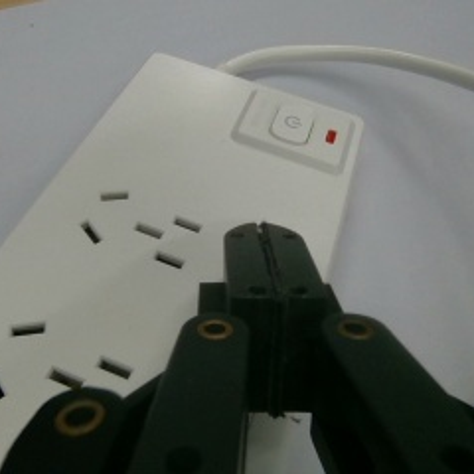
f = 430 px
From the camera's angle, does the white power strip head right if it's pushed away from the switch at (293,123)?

No.

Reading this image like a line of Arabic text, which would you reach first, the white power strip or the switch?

The switch.

